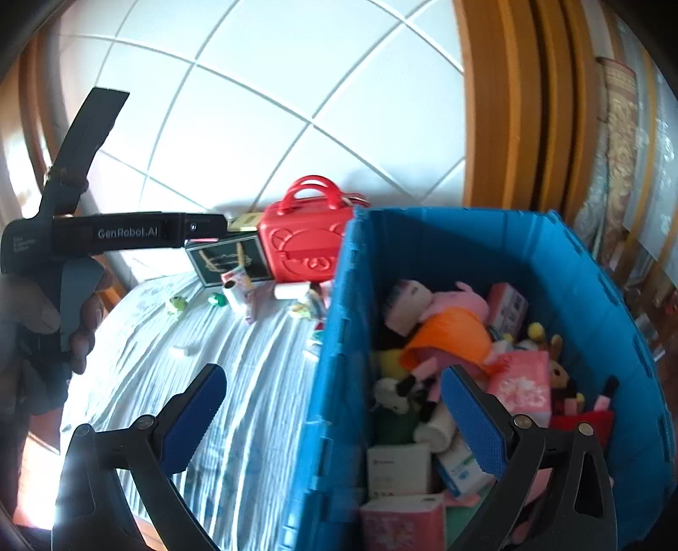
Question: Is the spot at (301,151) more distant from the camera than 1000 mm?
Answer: no

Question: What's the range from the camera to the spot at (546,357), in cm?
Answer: 24.8 cm

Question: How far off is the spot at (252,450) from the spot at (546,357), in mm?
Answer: 527 mm

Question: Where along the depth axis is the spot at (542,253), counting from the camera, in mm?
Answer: 392 mm

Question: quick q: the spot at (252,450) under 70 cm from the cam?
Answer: yes

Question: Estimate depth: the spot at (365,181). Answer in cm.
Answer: 74.4 cm

